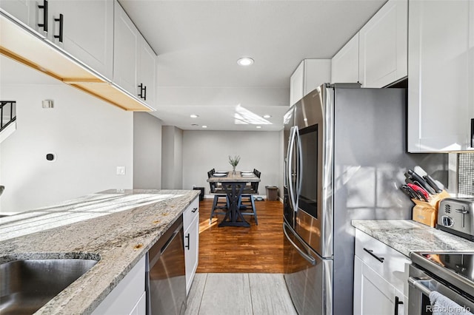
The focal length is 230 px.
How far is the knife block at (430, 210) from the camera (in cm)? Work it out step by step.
Opposite edges: (412, 219), (449, 193)
True span ≈ 26.5 cm
Apparent span = √((449 − 412)² + (219 − 193)²) = 45 px
Distance = focal length × true span ÷ apparent span = 230 × 26.5 ÷ 45 = 135.4 cm
